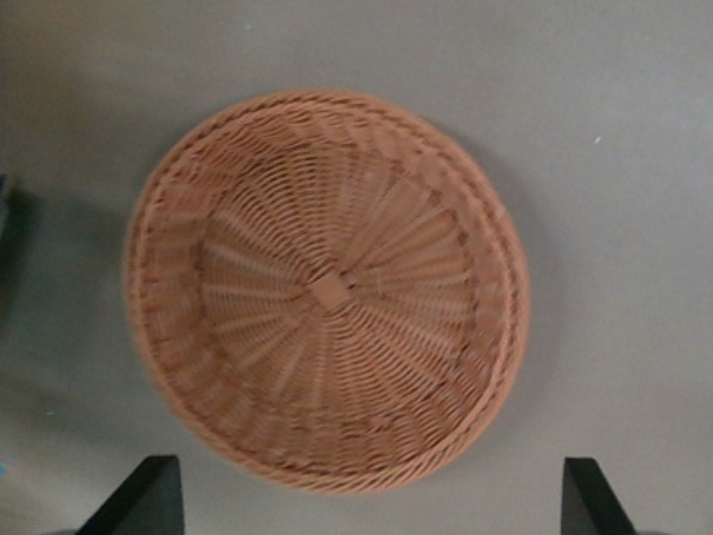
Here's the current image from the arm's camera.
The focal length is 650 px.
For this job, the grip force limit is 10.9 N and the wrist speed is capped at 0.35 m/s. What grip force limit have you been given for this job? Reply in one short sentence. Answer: My grip force limit is 10.9 N.
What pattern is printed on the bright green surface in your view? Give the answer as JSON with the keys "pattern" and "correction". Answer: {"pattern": null, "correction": "The surface is plain grey, not bright green, and has no printed pattern."}
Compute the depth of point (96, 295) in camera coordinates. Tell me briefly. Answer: The camera is separated from point (96, 295) by 56.6 centimeters.
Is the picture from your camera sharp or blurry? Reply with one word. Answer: Blurry
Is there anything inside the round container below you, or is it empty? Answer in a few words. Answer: It is empty.
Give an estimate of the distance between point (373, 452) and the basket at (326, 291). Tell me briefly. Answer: The distance from point (373, 452) to the basket at (326, 291) is 12.7 centimeters.
